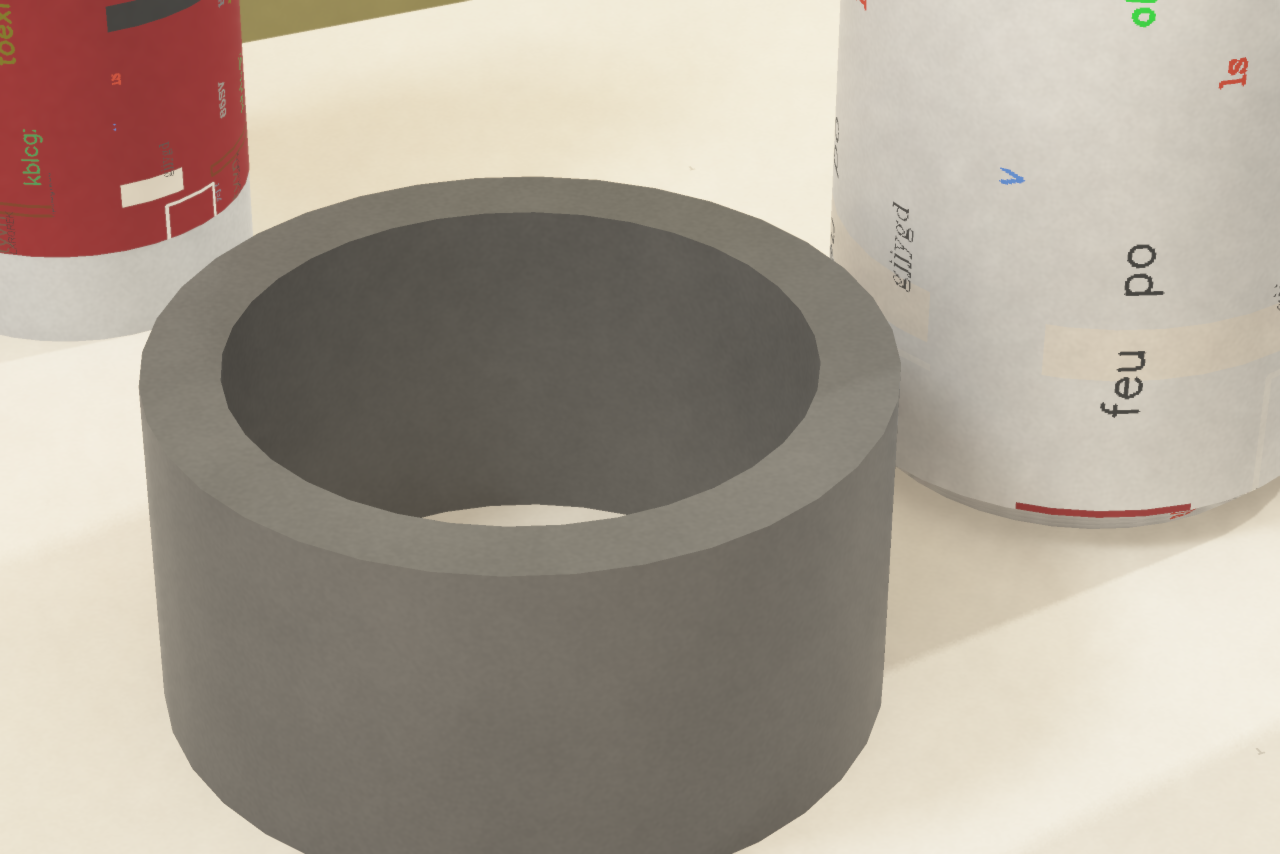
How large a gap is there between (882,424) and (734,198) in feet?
0.502

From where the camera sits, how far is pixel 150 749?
17.58 inches

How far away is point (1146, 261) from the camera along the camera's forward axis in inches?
18.12

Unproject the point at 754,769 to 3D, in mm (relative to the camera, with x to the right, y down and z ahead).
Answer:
(14, 42, 425)

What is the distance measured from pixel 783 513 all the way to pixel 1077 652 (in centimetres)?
7.5

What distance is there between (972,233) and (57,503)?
0.449 feet

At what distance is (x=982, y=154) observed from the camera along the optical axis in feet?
1.502

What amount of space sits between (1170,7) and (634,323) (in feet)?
0.284

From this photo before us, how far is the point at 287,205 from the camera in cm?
56.9

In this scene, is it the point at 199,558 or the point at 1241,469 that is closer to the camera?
the point at 199,558

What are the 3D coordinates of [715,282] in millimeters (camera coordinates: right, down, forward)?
(10, -19, 464)

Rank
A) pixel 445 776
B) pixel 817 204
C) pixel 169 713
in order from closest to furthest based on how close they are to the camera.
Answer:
pixel 445 776 < pixel 169 713 < pixel 817 204

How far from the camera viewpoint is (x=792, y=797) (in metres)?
0.433

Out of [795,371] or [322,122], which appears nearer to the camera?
[795,371]

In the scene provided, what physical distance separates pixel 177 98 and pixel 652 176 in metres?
0.094

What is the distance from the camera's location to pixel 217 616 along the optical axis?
1.378 ft

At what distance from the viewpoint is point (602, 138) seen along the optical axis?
0.590 meters

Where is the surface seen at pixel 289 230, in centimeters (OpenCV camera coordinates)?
(-4.7, -2.6, 46.4)

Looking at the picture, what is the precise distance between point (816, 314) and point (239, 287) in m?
0.076

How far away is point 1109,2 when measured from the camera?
0.440 m

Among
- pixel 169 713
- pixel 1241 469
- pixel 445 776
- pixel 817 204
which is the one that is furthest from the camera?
pixel 817 204

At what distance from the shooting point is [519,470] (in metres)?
0.492

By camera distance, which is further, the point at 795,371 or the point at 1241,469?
the point at 1241,469
